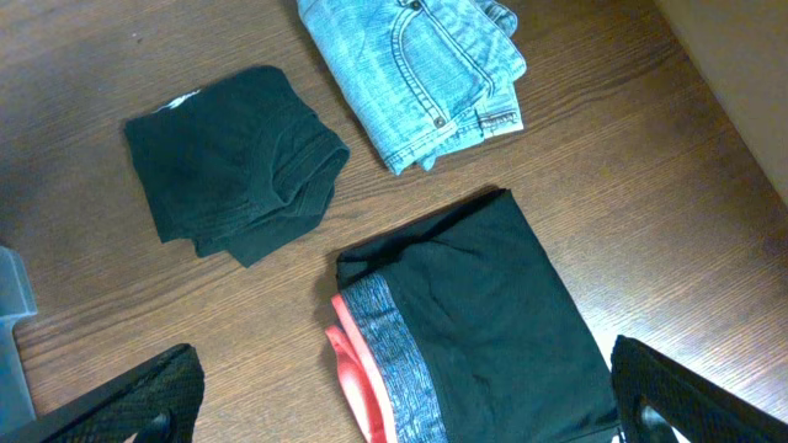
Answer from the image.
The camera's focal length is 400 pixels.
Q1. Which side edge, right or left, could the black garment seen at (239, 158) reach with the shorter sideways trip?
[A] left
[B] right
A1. [A] left

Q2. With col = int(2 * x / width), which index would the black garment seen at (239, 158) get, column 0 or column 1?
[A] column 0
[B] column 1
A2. [A] column 0

